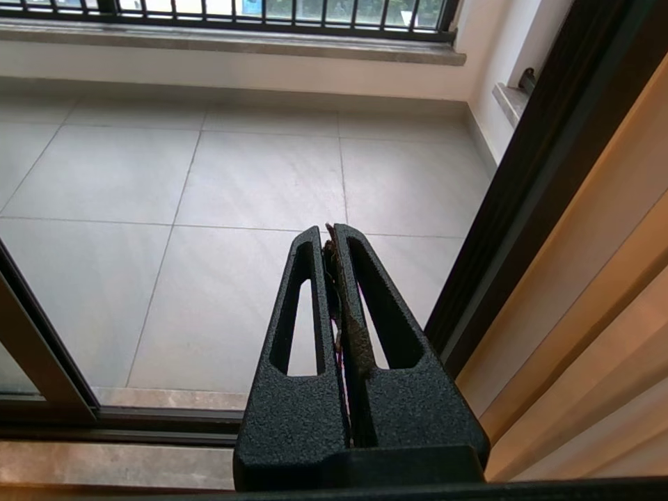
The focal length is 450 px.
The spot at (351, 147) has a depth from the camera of 73 in.
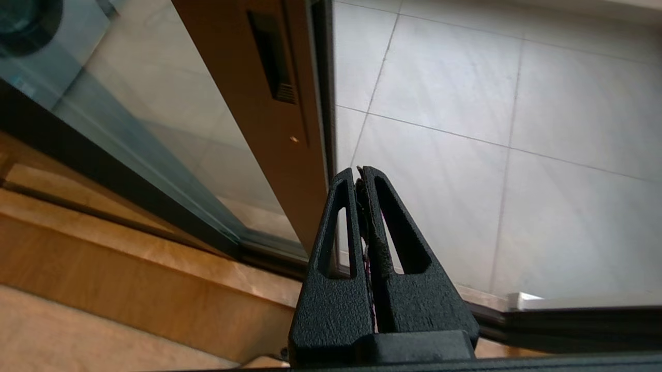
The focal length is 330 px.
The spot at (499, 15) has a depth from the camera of 60 in.
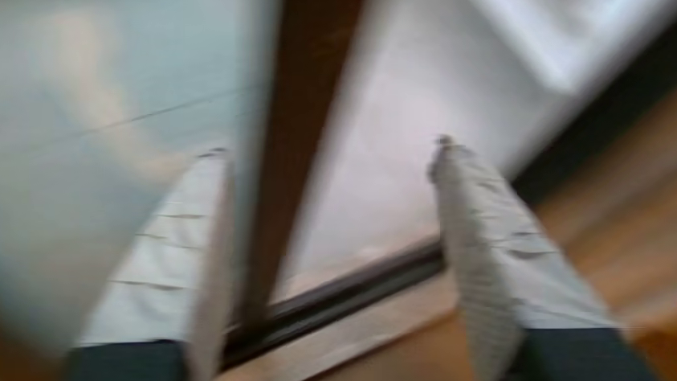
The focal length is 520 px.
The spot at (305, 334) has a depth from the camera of 48 in.
